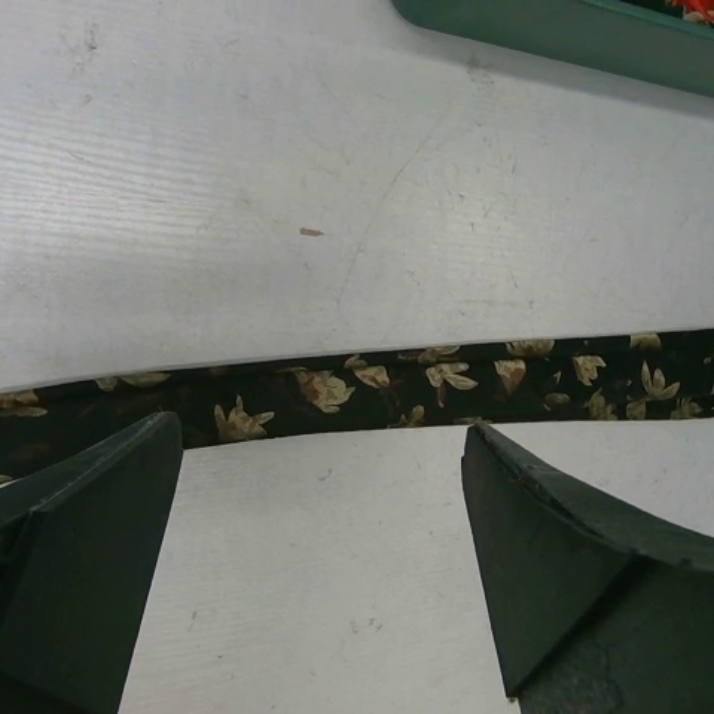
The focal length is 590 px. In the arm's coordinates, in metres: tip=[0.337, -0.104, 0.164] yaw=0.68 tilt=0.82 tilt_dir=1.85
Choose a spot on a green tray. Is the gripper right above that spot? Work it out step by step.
Green tray: pixel (612, 36)
Where the gripper would land: (213, 355)
Error right in the image ≈ 0.177 m
Error up in the image ≈ 0.152 m
Image right, in the arm's axes = (cos(yaw), sin(yaw)) = (cos(0.68), sin(0.68)) = (0.778, 0.629)
Image up, in the arm's axes = (-sin(yaw), cos(yaw)) = (-0.629, 0.778)
Move = error right · image right + error up · image up = 0.177 · (0.778, 0.629) + 0.152 · (-0.629, 0.778) = (0.042, 0.230) m
Target = tip + move = (0.337, -0.104) + (0.042, 0.230) = (0.379, 0.126) m
Distance to move = √(0.042² + 0.230²) = 0.234 m
Lined up (within 0.02 m)? 0.234 ≥ 0.02, so no
